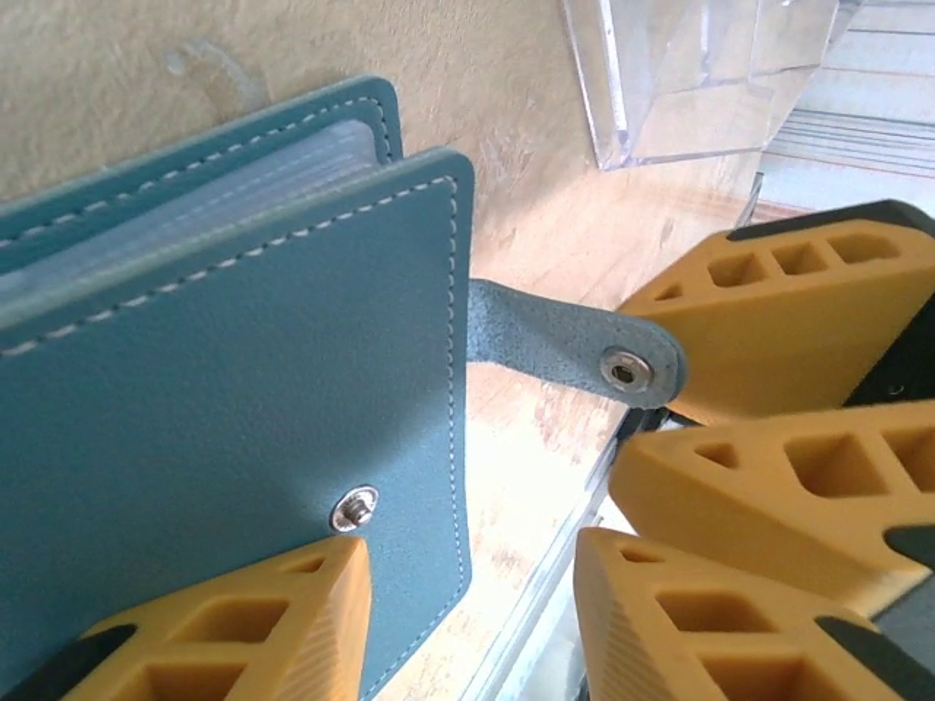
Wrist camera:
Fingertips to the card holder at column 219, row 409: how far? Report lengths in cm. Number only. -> 4.9
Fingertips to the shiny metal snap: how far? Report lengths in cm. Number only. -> 2.0
